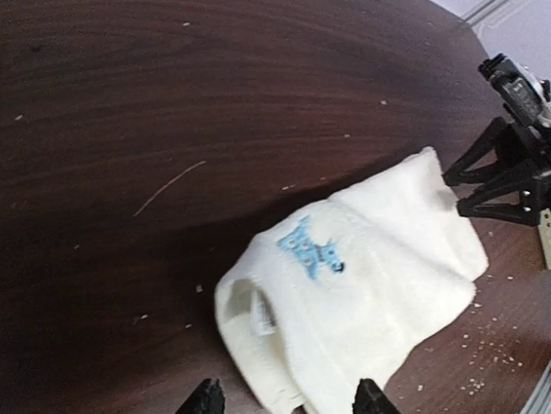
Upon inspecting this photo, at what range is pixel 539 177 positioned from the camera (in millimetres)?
190

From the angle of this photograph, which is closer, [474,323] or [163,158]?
[163,158]

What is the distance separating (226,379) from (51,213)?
0.437ft

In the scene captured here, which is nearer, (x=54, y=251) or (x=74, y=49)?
(x=54, y=251)

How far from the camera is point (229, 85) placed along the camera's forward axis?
0.748ft

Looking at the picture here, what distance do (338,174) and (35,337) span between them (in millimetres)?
227

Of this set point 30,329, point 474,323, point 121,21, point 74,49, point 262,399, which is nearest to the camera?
point 30,329

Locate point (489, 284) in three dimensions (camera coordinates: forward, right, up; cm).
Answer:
(30.6, 24.0, -8.5)

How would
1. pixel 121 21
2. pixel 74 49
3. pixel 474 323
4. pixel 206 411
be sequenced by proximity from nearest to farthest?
pixel 206 411 < pixel 74 49 < pixel 121 21 < pixel 474 323

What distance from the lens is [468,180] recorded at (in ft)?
0.897

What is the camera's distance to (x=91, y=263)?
15.2 cm

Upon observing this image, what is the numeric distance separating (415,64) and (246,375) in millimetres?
403

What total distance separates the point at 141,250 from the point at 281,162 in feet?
0.366

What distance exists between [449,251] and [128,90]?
0.282 meters

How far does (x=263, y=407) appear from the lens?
167 millimetres

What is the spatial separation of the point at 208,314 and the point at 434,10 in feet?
2.185

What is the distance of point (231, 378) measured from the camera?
6.51 inches

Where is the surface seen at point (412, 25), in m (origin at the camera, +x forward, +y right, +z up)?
(0.424, 0.207, 0.282)

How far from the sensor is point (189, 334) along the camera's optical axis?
164 mm

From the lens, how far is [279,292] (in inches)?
6.10

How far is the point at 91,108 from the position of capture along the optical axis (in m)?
0.177

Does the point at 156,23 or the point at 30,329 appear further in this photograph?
the point at 156,23

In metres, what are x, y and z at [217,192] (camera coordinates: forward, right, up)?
(0.198, -0.035, 0.009)
